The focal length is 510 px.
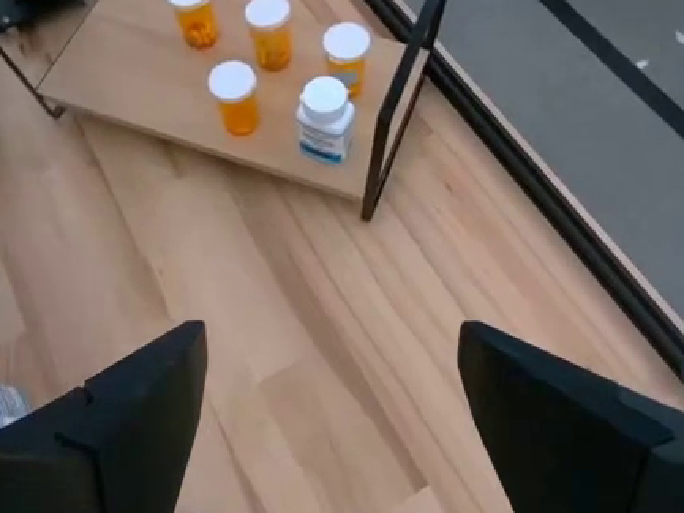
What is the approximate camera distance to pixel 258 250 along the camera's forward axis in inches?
21.01

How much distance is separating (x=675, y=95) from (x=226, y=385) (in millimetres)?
1746

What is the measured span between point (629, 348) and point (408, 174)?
271 mm

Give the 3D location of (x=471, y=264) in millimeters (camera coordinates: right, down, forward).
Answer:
(129, 8, 535)

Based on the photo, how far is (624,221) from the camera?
151.4cm

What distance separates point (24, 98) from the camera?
596 mm

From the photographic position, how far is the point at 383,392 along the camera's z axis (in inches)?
19.20

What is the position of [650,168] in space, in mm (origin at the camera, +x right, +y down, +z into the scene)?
(886, -257, 1575)

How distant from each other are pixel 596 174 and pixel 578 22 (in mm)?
572

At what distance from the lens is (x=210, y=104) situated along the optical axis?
545mm

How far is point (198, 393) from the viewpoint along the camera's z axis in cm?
9.7

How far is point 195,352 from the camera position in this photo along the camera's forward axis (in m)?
0.092

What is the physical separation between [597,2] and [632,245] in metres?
0.880

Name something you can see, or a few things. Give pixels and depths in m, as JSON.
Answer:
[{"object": "white bottle", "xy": [324, 120], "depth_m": 0.455}, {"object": "shelf", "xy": [138, 60], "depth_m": 0.564}]

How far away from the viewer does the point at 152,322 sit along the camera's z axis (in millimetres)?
502

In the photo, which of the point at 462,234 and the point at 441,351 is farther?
the point at 462,234

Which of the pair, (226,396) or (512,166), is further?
(512,166)

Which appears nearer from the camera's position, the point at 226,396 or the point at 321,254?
the point at 226,396
